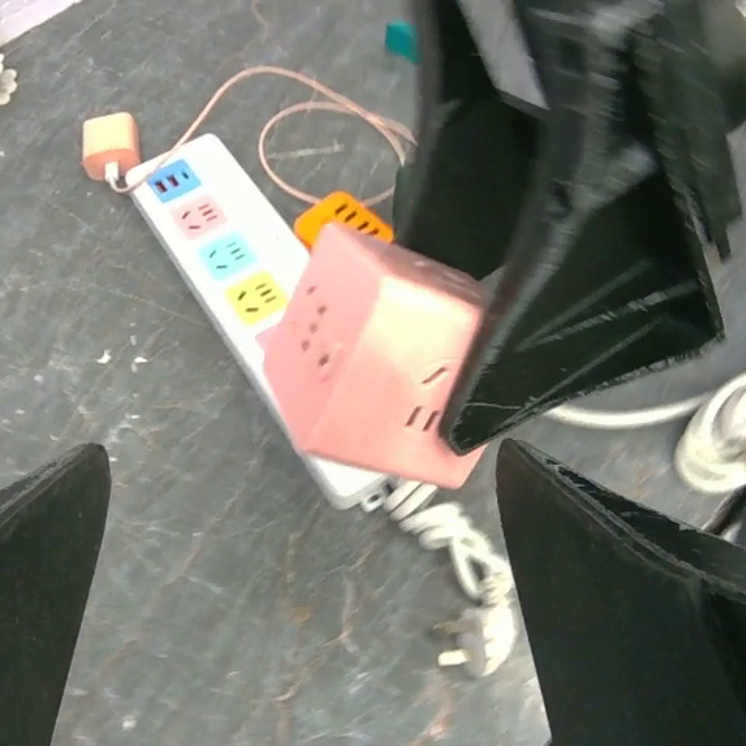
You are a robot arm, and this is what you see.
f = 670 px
Prompt: Seen from the camera, does reaching the white plug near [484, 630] from its right put the hand between the pink cube socket and the white plug?
A: yes B: no
Response: B: no

Prompt: To tow the white power strip toward the nearer side edge of the picture, do you pull it right?
A: yes B: no
Response: B: no

Prompt: To push the white power strip off the farther of the photo's left and right edges, which side of it do I poke, right or left?
A: left B: right
Response: A: left

Prompt: If this photo were rotated a quarter turn counterclockwise, would the white plug end up above or below the pink cube socket?
A: below B: above
Response: B: above

Prompt: Sorting objects by depth in ascending order, with depth measured from the camera, which comes last, the pink cube socket or the white power strip?
A: the white power strip B: the pink cube socket
Response: A: the white power strip

Prompt: If a radar at the camera scanned the scene, which of the white power strip or the pink cube socket would give the longer echo delay?
A: the white power strip B: the pink cube socket
Response: A: the white power strip

